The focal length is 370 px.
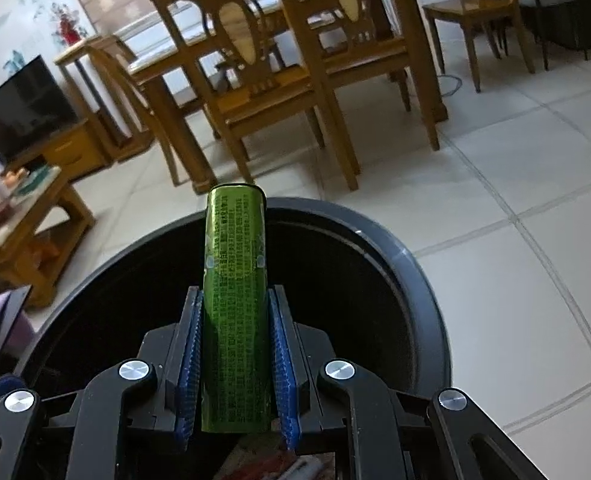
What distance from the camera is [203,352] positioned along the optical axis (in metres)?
0.109

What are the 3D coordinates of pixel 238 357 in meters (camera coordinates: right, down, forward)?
(-0.016, 0.036, 0.109)

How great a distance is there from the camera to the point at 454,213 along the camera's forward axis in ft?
4.135

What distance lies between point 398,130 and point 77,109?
108.25 inches

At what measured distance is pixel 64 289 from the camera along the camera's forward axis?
5.599 feet

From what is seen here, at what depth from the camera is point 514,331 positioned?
860 mm

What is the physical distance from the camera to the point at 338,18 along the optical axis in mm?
1273

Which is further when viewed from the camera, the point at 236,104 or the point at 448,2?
the point at 448,2

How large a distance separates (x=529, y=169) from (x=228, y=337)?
1553 mm

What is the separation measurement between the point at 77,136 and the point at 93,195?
66.4cm

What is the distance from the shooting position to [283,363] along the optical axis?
0.290ft

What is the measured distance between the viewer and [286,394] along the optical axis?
8.1 cm

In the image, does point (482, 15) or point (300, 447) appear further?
point (482, 15)

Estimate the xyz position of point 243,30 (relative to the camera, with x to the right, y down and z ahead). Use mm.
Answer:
(-154, -703, 1113)

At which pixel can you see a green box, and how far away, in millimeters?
(232, 310), 114 millimeters

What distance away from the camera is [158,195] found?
7.107ft

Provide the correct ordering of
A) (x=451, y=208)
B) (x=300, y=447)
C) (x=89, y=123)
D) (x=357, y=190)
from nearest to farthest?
(x=300, y=447) < (x=451, y=208) < (x=357, y=190) < (x=89, y=123)

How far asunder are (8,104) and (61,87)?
608 millimetres
